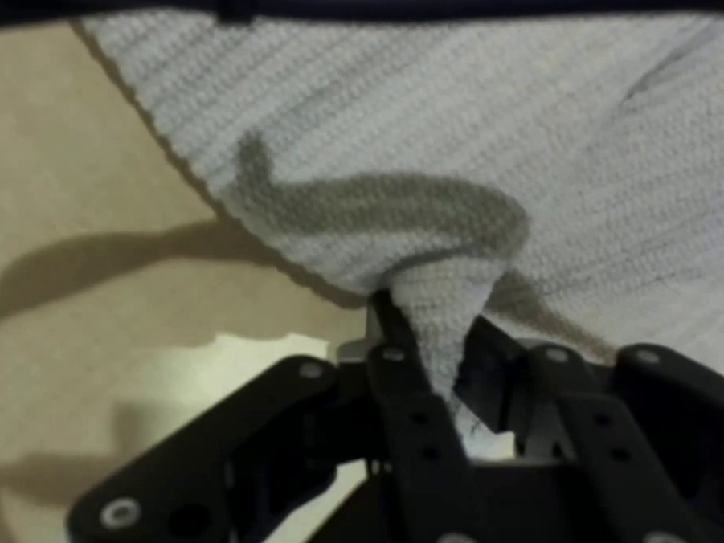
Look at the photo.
Tell me the distance between the camera and the spot at pixel (286,315).
=> 167 millimeters
Based on this photo, what's the distance between the spot at pixel (187,255) and the spot at pixel (382,357)?
=> 60 millimeters
Check: the spot at pixel (638,130) nearer than 97 millimeters to camera?
=> no
What is the Euclidean distance between the spot at pixel (638,130) and the spot at pixel (286,315)?
=> 110 millimeters
